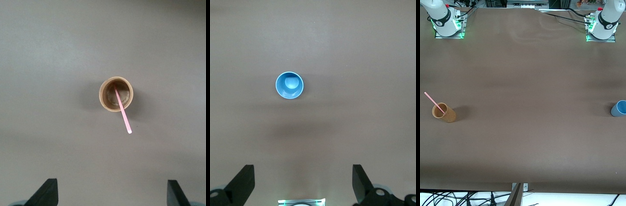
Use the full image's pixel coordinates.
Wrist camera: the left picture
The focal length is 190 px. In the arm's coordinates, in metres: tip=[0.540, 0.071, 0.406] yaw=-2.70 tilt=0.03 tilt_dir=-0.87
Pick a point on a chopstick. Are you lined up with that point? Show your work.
Chopstick: at (123, 110)
Going straight down, the gripper lands at: (123, 124)
Gap right in the picture ≈ 0.004 m
Gap up in the picture ≈ 0.049 m
Picture right, in the arm's axes = (cos(yaw), sin(yaw)) = (cos(-2.70), sin(-2.70)) = (-0.904, -0.427)
Picture up, in the arm's axes = (-sin(yaw), cos(yaw)) = (0.427, -0.904)
Move = gap right × picture right + gap up × picture up = 0.004 × (-0.904, -0.427) + 0.049 × (0.427, -0.904) = (0.017, -0.046) m
Target = tip + move = (0.540, 0.071) + (0.017, -0.046) = (0.557, 0.025) m
Length of the move = √(0.017² + (-0.046)²) = 0.049 m
Lined up (within 0.02 m)? 0.049 ≥ 0.02, so no
